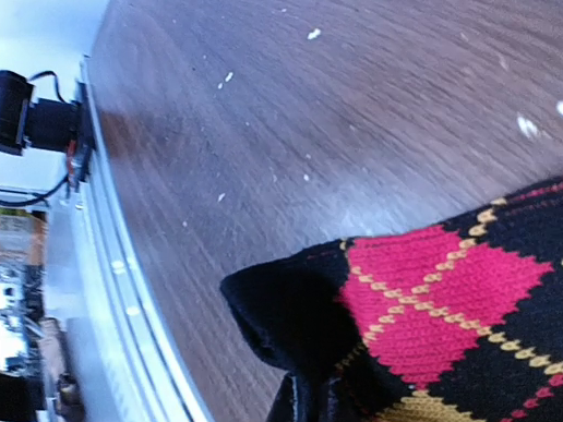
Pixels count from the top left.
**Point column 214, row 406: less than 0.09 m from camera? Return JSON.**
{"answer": false}

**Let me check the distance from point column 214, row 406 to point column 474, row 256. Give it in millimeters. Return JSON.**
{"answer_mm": 129}

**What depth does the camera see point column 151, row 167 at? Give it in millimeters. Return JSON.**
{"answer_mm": 211}

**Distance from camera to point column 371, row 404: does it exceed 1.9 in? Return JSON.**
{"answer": true}

